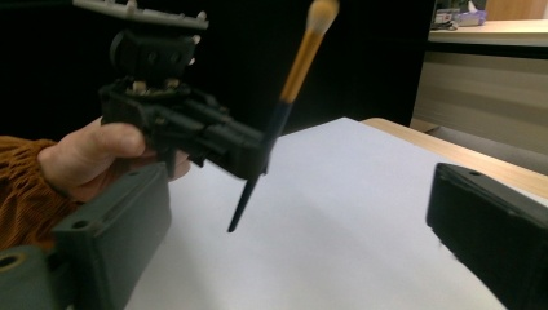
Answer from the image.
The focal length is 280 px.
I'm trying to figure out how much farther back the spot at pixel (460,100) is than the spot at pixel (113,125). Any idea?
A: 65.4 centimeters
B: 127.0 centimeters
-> B: 127.0 centimeters
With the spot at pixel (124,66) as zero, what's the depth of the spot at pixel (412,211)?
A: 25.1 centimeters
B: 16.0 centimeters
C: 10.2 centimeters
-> B: 16.0 centimeters
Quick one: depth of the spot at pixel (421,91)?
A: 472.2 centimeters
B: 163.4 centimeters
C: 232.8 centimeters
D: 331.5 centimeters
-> B: 163.4 centimeters
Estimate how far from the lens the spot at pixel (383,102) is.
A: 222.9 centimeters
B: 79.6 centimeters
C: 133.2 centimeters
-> C: 133.2 centimeters
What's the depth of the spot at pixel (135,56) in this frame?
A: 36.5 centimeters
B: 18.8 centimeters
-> B: 18.8 centimeters
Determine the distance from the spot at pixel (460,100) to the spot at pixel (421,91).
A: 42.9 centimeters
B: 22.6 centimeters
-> B: 22.6 centimeters
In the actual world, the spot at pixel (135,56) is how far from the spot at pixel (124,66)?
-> 1.5 centimeters
